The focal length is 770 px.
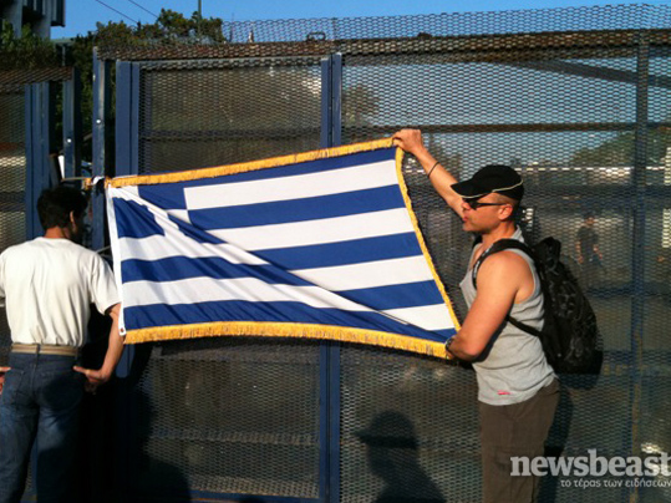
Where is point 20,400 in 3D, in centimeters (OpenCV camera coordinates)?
(-158, 75, 380)

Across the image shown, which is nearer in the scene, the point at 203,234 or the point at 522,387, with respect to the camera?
the point at 522,387

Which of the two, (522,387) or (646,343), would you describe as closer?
(522,387)

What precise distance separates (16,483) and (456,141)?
286 centimetres

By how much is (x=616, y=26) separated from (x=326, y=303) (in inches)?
79.7

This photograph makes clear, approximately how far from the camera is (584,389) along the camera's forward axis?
13.0 feet

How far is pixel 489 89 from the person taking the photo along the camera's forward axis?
3978 millimetres

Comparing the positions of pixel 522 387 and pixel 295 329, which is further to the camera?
pixel 295 329

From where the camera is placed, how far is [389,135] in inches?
160

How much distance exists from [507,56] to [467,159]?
0.57 m

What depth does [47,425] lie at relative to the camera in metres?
3.85

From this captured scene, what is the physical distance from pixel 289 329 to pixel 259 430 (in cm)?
65

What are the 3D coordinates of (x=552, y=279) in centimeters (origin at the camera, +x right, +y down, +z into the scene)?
(98, 13, 349)

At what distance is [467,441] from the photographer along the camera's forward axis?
4042 mm

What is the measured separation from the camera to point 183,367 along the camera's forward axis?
4.32 m

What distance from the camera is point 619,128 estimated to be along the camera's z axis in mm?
3901

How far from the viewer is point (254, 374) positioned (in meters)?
4.25

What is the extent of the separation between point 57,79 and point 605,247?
3189 millimetres

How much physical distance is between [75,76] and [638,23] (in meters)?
3.08

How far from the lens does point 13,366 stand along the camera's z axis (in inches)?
151

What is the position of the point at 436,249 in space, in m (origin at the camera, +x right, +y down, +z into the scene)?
(0.53, -0.01, 4.03)
